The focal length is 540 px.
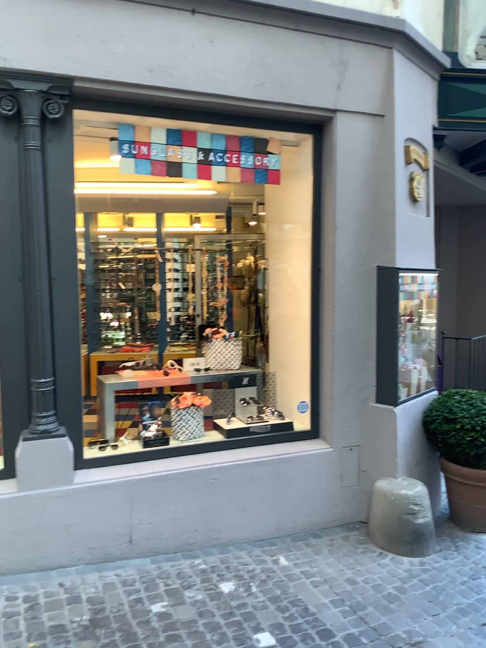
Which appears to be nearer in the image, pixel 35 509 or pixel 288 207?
pixel 35 509

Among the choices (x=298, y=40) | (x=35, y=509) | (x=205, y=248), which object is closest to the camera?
(x=35, y=509)

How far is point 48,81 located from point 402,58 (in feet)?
8.04

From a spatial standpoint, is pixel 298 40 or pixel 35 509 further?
pixel 298 40

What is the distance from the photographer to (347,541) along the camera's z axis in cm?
364

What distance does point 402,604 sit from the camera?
117 inches

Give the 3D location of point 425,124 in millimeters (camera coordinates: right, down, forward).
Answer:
(1404, -1535, 4184)

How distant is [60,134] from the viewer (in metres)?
3.08

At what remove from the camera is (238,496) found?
3.57 metres

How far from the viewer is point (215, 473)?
3.49 metres

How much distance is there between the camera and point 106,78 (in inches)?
119

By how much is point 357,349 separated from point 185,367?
1.29 meters

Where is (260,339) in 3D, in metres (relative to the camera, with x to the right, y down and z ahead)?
(0.14, 0.14, 4.48)

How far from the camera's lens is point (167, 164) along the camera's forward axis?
338 cm

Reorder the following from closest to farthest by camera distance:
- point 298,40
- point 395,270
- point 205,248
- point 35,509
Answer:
point 35,509 → point 298,40 → point 395,270 → point 205,248

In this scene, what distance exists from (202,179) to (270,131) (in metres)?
0.63

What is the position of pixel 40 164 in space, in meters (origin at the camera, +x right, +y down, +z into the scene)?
(-1.14, -0.89, 3.04)

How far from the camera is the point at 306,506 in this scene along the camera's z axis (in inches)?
149

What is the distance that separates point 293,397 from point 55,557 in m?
1.97

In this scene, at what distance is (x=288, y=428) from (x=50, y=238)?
210cm

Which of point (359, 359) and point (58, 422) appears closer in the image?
point (58, 422)

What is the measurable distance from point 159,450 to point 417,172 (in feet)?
9.02

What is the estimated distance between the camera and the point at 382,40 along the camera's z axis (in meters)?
3.67
